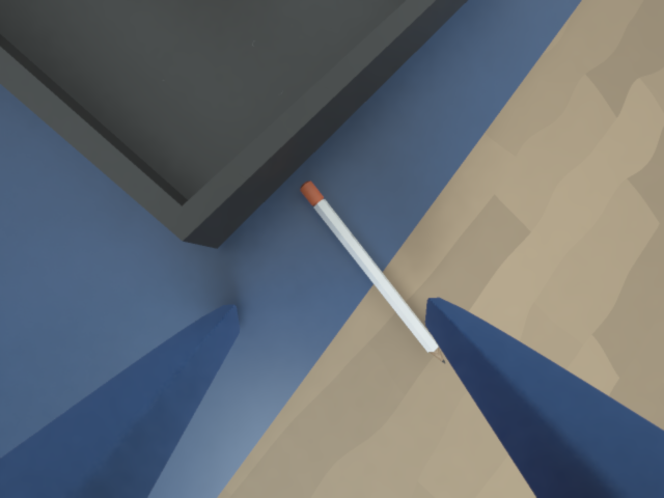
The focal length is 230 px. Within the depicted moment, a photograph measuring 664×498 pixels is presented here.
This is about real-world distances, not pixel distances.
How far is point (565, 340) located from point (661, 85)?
204 mm

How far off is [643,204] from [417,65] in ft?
0.60

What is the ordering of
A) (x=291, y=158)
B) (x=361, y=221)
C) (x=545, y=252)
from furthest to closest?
(x=545, y=252) → (x=361, y=221) → (x=291, y=158)

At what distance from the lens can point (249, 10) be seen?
0.12 metres

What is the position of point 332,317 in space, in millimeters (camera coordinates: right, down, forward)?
(0, 34, 115)

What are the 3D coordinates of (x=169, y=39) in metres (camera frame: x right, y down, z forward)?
(-0.075, -0.097, 0.108)

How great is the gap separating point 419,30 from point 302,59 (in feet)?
0.19

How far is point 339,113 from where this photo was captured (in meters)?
0.10

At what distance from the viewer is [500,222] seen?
0.14m

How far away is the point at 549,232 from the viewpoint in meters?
0.14

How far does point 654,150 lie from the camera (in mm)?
165

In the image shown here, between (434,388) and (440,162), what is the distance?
124mm

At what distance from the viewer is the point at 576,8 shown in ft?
0.53

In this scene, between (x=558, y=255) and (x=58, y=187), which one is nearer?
(x=58, y=187)

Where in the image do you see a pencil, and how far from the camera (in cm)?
(370, 268), 11.4 cm

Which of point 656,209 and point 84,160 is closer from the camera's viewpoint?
point 84,160

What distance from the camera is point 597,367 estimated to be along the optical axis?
0.474 ft

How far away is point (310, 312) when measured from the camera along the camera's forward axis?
114 mm
